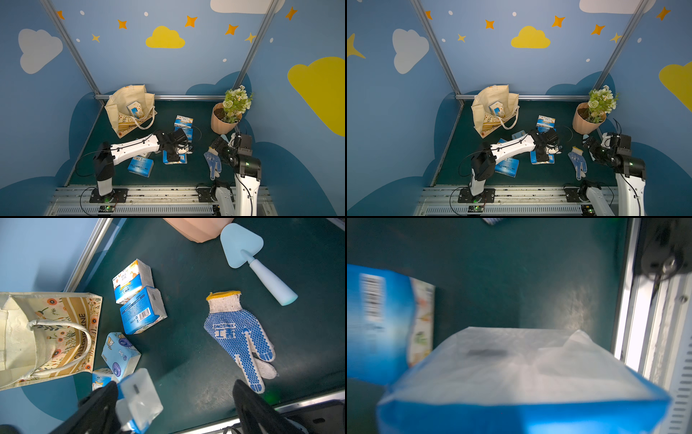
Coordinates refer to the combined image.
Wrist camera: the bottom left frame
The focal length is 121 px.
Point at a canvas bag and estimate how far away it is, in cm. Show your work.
Position in the image: (48, 334)
Opposite edges: (51, 292), (51, 379)
Apparent size = 379 - 292 = 87 px
Physical size ~ 30.8 cm
Depth = focal length * physical size / apparent size = 121 * 30.8 / 87 = 42.8 cm
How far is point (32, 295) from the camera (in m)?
0.389
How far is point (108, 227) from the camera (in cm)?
49.0
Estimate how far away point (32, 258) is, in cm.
48.1
